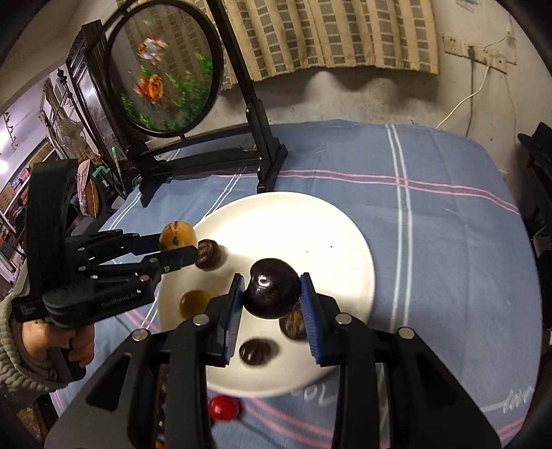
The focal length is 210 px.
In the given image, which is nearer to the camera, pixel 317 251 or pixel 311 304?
pixel 311 304

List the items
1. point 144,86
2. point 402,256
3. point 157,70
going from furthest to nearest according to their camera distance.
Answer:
point 144,86, point 157,70, point 402,256

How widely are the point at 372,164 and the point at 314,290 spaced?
283 mm

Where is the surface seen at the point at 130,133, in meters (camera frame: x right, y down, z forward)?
(-1.039, -0.674, 1.179)

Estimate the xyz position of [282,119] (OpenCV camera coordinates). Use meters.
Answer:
(0.044, -0.535, 0.973)

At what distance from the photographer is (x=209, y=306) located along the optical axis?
3.46 inches

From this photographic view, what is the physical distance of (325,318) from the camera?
0.080 meters

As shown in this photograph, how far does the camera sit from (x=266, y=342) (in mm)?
179

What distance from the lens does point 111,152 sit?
4.352 feet

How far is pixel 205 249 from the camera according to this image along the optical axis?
0.887 feet

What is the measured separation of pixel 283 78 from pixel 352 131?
2.051 feet

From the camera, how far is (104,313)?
0.291ft

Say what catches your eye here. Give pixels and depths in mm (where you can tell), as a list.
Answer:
- plate (345, 241): 230 mm
- melon (177, 236): 185 mm
- red cherry tomato (223, 408)
- glossy dark round fruit (273, 292): 103 mm
- blue checked cloth (449, 259): 175 mm

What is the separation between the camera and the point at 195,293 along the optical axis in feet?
0.705

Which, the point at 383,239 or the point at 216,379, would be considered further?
the point at 383,239

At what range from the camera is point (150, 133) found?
0.375 m

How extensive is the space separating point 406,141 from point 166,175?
55.5 cm

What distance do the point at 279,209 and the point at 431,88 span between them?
85.9cm
